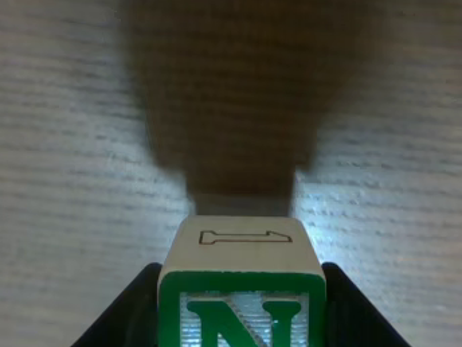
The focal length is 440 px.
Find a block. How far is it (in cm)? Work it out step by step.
Location: (241, 276)
Opposite edges: (159, 295), (325, 295)
Span in the image = 325 - 159 = 166 px
Real span ≈ 2.8 cm
Distance from the camera = focal length · real span / span in the image = 440 · 2.8 / 166 = 7.4 cm
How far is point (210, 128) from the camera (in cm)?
10.8
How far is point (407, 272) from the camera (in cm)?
12.3
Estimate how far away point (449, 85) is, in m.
0.10
